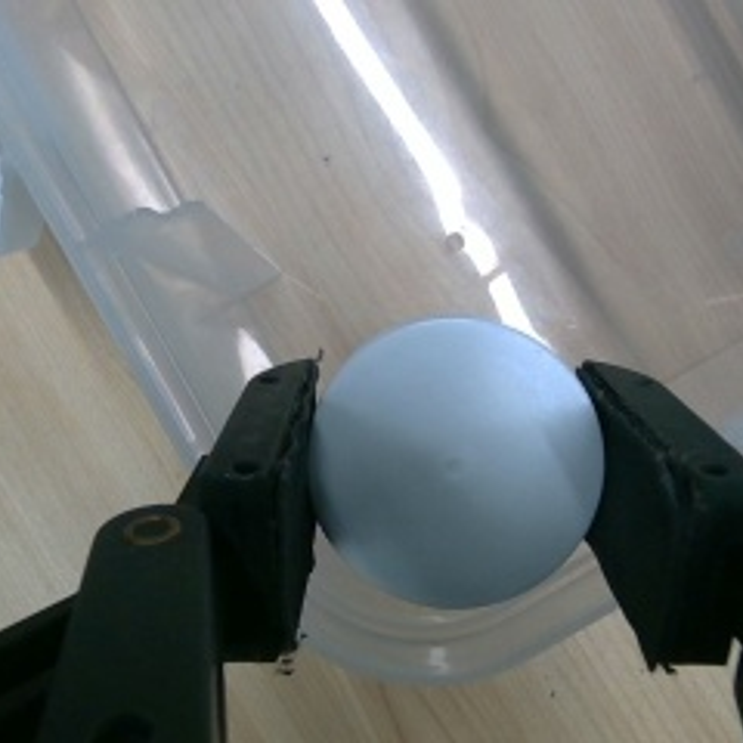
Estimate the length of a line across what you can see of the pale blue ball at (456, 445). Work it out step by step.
Actual size ≈ 3.7 cm
Edge pixels: (456, 320), (456, 608)
Size in pixels = 608 − 320 = 288 px
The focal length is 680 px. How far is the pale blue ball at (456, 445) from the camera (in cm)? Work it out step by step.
Depth = focal length × actual size ÷ size in pixels = 680 × 3.7 ÷ 288 = 8.7 cm
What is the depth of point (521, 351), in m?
0.09
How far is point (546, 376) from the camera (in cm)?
8.9
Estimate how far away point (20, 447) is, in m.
0.22
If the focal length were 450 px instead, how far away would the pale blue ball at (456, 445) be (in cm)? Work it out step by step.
Depth = focal length × actual size ÷ size in pixels = 450 × 3.7 ÷ 288 = 5.8 cm
